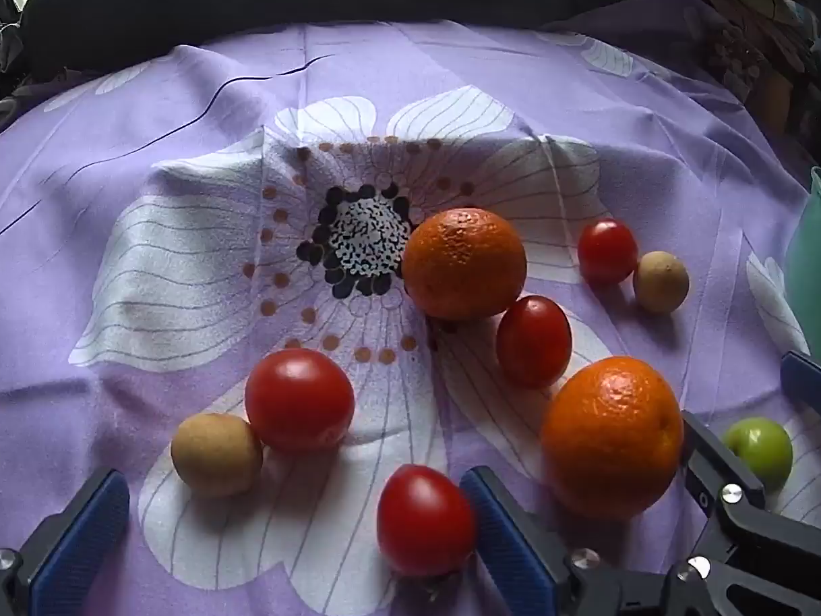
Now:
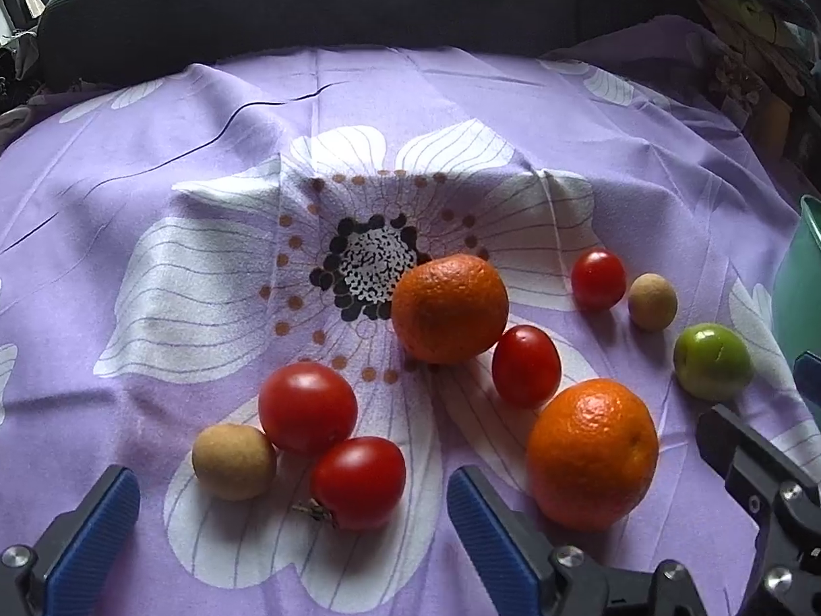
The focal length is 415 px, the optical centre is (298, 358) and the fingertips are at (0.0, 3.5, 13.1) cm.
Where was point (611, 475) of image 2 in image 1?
[643, 461]
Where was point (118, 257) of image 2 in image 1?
[98, 241]
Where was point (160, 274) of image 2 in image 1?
[137, 256]
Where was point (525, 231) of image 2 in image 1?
[527, 199]
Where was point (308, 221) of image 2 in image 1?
[294, 193]
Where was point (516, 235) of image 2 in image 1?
[518, 203]
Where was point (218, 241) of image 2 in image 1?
[198, 218]
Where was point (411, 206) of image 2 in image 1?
[403, 175]
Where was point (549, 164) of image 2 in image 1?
[550, 130]
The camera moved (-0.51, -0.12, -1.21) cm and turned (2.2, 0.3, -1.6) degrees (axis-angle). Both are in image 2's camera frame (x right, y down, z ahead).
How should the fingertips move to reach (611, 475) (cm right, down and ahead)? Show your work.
In image 1: (643, 461)
Lens distortion: too large to triangulate
Estimated depth ≈ 8.4 cm
Right of the camera ≈ 8.3 cm
Down from the camera ≈ 3.1 cm
Offset = (right, down, depth) - fingertips = (8.3, 3.1, 8.4) - (0.0, 3.5, 13.1) = (8.3, -0.4, -4.7) cm
Between the fingers? no
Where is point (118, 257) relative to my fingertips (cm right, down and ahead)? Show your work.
In image 1: (98, 241)
Lens distortion: too large to triangulate
Estimated depth ≈ 18.2 cm
Right of the camera ≈ -8.6 cm
Down from the camera ≈ -4.8 cm
Offset = (right, down, depth) - fingertips = (-8.6, -4.8, 18.2) - (0.0, 3.5, 13.1) = (-8.6, -8.3, 5.1) cm
Between the fingers? no
